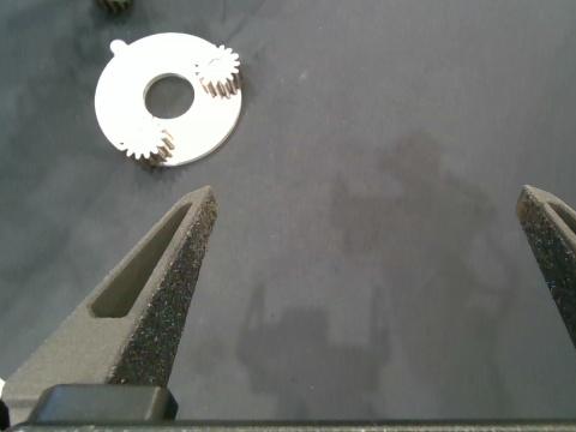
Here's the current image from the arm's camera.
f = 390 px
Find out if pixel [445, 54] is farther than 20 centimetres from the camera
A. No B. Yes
B

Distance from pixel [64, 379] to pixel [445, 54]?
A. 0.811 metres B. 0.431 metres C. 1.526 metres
B

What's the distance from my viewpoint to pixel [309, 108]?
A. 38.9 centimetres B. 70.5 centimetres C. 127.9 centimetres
A

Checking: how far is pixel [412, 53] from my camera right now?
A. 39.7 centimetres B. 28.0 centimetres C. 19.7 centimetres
A

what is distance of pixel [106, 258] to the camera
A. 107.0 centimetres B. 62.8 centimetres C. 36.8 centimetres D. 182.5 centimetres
C

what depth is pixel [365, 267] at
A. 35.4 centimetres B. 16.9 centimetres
A

